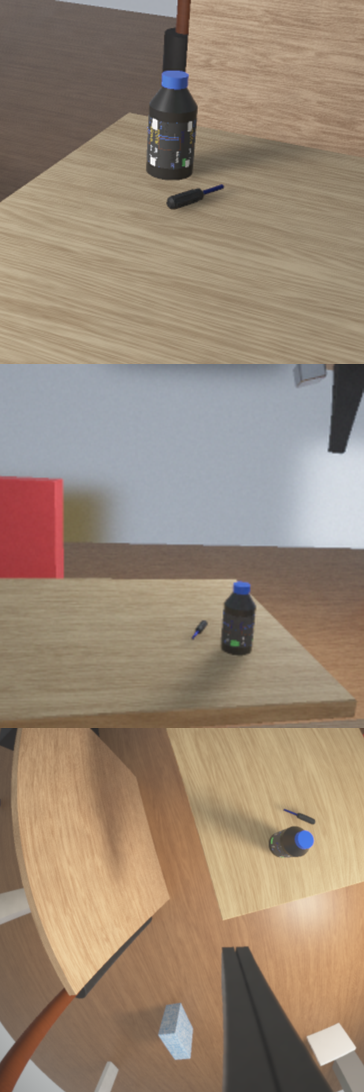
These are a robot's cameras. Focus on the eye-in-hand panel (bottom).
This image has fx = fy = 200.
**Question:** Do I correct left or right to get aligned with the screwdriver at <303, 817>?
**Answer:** Going by the photo, right.

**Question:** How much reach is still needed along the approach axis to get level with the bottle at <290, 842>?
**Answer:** 25.0cm from the fingertips.

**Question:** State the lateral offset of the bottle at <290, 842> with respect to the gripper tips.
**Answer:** About 12.9cm right.

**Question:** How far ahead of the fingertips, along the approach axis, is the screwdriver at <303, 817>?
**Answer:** 33.9cm more.

